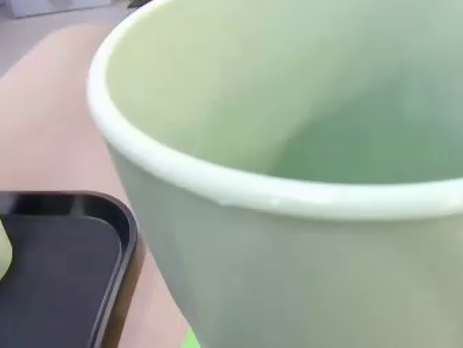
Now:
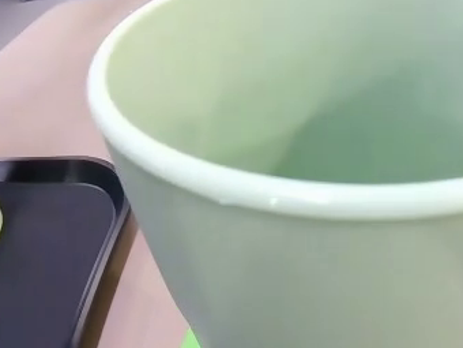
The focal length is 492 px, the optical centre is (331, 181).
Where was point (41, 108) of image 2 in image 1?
[43, 139]
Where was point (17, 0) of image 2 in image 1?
[9, 17]
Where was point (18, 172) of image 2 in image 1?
[24, 205]
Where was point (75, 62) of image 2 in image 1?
[75, 92]
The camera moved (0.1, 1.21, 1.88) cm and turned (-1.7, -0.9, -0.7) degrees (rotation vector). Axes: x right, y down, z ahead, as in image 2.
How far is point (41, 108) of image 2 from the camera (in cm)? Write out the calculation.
Match in image 1: (43, 139)
Lens distortion: too large to triangulate
Depth by eye ≈ 39.5 cm
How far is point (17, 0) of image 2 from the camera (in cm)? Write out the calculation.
Match in image 1: (9, 17)
Lens distortion: too large to triangulate
Depth by eye ≈ 345.0 cm
